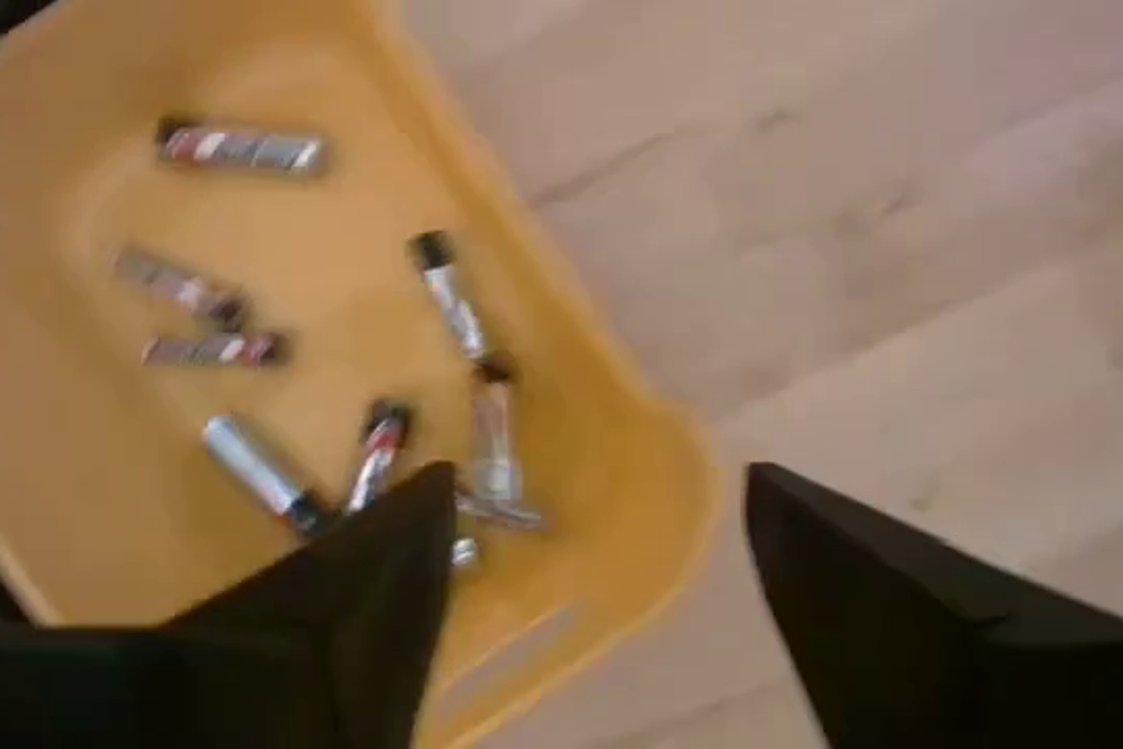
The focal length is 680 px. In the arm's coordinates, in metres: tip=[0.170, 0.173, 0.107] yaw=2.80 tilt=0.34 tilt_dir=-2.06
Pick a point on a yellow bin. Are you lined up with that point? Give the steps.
Yellow bin: at (48, 429)
Where the gripper would land: (561, 437)
Offset right in the picture ≈ -0.134 m
Offset up in the picture ≈ 0.007 m
Picture right, in the arm's axes = (cos(yaw), sin(yaw)) = (cos(2.80), sin(2.80)) = (-0.942, 0.335)
Picture up, in the arm's axes = (-sin(yaw), cos(yaw)) = (-0.335, -0.942)
Move = offset right · picture right + offset up · picture up = -0.134 · (-0.942, 0.335) + 0.007 · (-0.335, -0.942) = (0.124, -0.051) m
Goal = tip + move = (0.170, 0.173) + (0.124, -0.051) = (0.294, 0.122) m
Length of the move = √(0.124² + (-0.051)²) = 0.134 m
Lined up (within 0.02 m)? 0.134 ≥ 0.02, so no
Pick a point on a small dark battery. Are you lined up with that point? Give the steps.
Small dark battery: at (196, 144)
Where the gripper would land: (561, 437)
Offset right in the picture ≈ -0.113 m
Offset up in the picture ≈ 0.092 m
Picture right, in the arm's axes = (cos(yaw), sin(yaw)) = (cos(2.80), sin(2.80)) = (-0.942, 0.335)
Picture up, in the arm's axes = (-sin(yaw), cos(yaw)) = (-0.335, -0.942)
Move = offset right · picture right + offset up · picture up = -0.113 · (-0.942, 0.335) + 0.092 · (-0.335, -0.942) = (0.076, -0.125) m
Goal = tip + move = (0.170, 0.173) + (0.076, -0.125) = (0.246, 0.048) m
Length of the move = √(0.076² + (-0.125)²) = 0.146 m
Lined up (within 0.02 m)? 0.146 ≥ 0.02, so no
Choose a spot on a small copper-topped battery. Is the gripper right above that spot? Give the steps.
Small copper-topped battery: at (215, 300)
Where the gripper would land: (561, 437)
Offset right in the picture ≈ -0.110 m
Offset up in the picture ≈ 0.044 m
Picture right, in the arm's axes = (cos(yaw), sin(yaw)) = (cos(2.80), sin(2.80)) = (-0.942, 0.335)
Picture up, in the arm's axes = (-sin(yaw), cos(yaw)) = (-0.335, -0.942)
Move = offset right · picture right + offset up · picture up = -0.110 · (-0.942, 0.335) + 0.044 · (-0.335, -0.942) = (0.089, -0.078) m
Goal = tip + move = (0.170, 0.173) + (0.089, -0.078) = (0.259, 0.095) m
Length of the move = √(0.089² + (-0.078)²) = 0.118 m
Lined up (within 0.02 m)? 0.118 ≥ 0.02, so no
